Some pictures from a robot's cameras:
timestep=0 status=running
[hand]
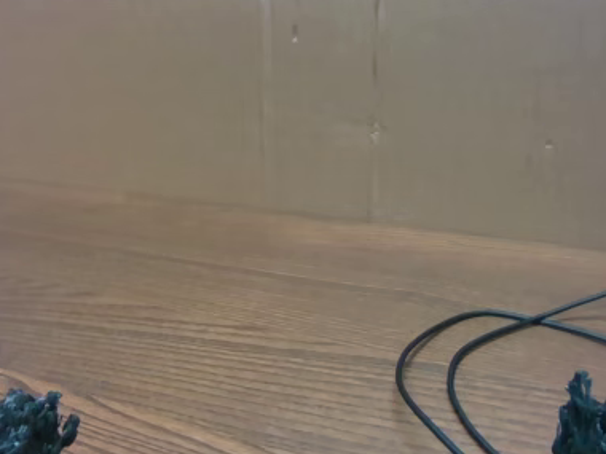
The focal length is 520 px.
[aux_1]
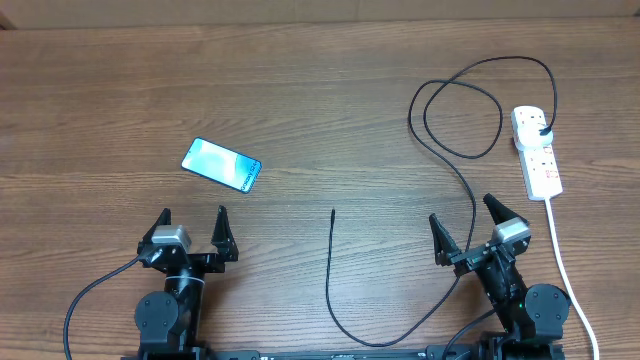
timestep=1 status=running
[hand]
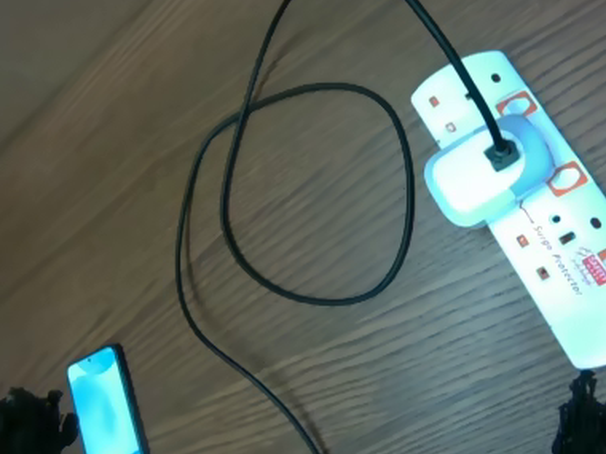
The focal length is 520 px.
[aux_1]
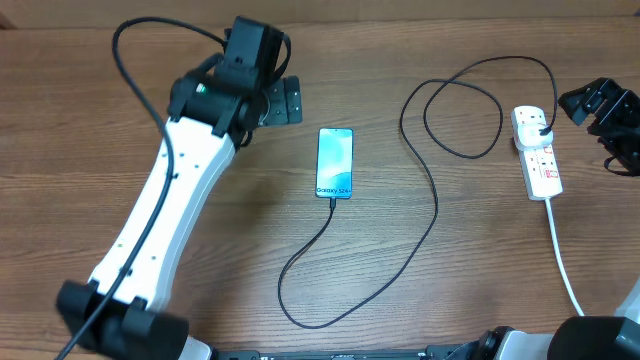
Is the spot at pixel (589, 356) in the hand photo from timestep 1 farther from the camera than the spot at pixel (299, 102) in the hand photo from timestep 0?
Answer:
No
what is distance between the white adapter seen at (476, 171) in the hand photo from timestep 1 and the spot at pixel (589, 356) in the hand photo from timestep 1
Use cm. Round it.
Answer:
12
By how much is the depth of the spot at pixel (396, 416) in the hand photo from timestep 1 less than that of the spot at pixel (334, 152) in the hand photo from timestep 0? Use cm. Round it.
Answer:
28
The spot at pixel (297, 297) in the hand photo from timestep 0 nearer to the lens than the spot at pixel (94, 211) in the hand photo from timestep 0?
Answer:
Yes
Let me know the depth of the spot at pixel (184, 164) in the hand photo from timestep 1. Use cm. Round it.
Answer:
48
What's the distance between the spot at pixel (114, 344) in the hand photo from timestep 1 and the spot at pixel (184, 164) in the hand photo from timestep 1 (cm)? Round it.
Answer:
19
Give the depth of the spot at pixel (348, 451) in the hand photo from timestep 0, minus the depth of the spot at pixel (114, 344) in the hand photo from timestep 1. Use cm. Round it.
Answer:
-17
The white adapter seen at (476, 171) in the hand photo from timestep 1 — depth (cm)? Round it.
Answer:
30
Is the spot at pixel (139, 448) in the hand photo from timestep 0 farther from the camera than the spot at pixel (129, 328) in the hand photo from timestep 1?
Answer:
No
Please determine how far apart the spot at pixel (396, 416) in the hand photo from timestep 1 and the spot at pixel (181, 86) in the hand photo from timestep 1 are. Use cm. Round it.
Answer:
35
